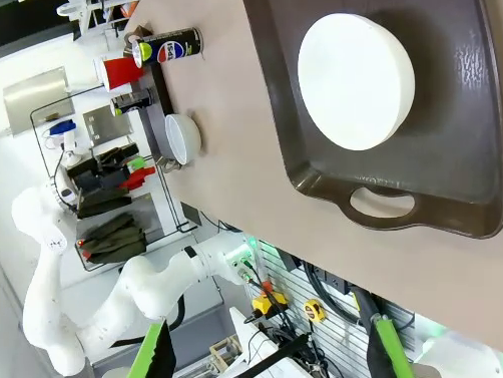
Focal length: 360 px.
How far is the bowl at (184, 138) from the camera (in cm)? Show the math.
Actual span ≈ 10.2 cm
Edges: (177, 114), (191, 160)
Apparent span = √((191 − 177)² + (160 − 114)²) = 48 px
Depth = focal length × actual span / apparent span = 360 × 10.2 / 48 = 76.5 cm
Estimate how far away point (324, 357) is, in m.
1.01
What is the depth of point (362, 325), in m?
0.75
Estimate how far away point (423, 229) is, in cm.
33.2
